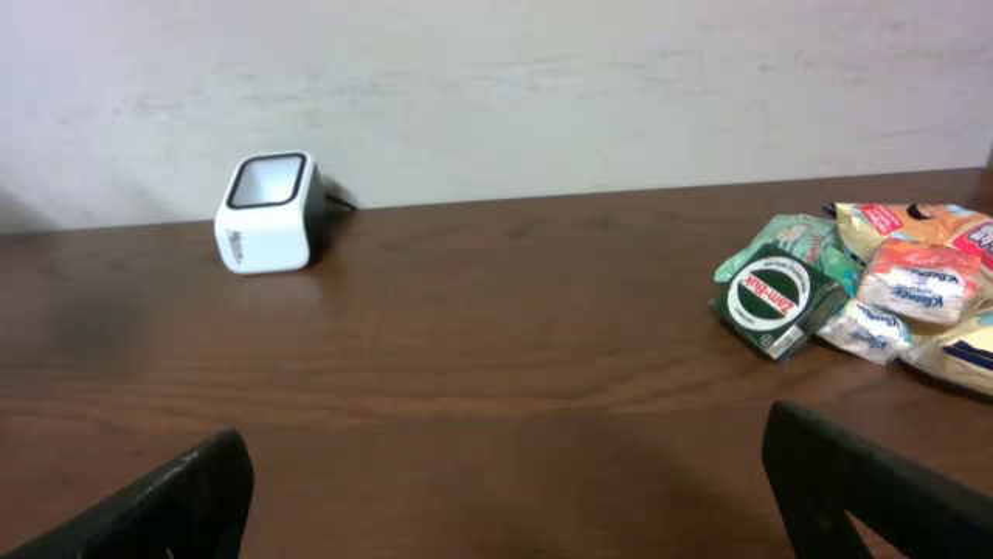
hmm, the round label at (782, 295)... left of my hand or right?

Right

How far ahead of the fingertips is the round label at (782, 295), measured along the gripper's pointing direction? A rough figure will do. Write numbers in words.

Twenty-three centimetres

